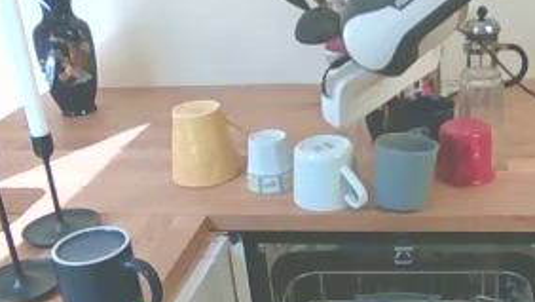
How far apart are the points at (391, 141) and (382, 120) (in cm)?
5.5
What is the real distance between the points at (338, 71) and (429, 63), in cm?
16.6
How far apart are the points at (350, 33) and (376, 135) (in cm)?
28.5
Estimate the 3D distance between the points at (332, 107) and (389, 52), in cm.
18.5
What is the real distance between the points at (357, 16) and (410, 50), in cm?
6.8
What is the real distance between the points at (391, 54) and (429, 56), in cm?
26.3
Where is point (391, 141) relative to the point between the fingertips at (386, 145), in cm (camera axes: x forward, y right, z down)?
-0.8, 0.8, -0.5
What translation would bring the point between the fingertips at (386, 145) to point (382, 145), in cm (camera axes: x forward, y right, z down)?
-2.0, -0.7, 0.1
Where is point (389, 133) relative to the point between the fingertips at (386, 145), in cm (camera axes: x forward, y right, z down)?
-1.5, 0.4, -1.6
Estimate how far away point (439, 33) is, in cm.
83.4
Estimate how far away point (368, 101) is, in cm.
100.2
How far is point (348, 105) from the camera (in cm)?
97.7
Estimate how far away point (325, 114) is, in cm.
98.8
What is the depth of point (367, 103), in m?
1.002
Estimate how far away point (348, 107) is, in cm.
97.8
